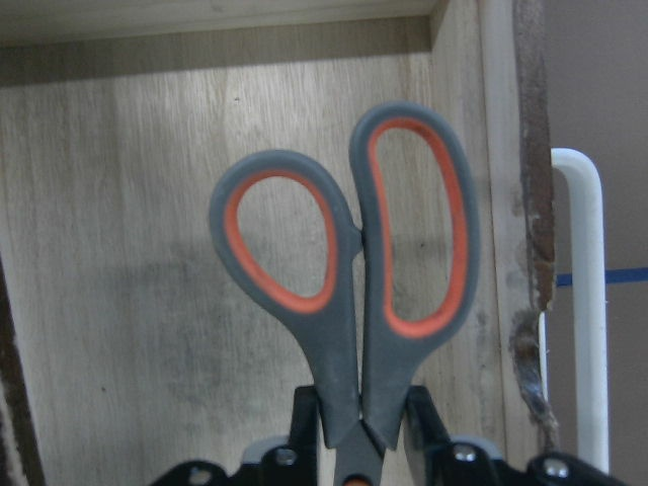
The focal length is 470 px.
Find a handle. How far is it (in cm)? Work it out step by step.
Pixel: (397, 338)
Endpoints: (365, 276), (477, 270)
Size in the image = √((477 − 365)² + (276 − 270)²) = 112 px
Real size ≈ 3.6 cm
Depth = focal length × real size ÷ size in the image = 470 × 3.6 ÷ 112 = 15.1 cm
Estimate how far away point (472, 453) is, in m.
0.112
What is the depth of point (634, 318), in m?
0.338
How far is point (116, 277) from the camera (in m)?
0.226
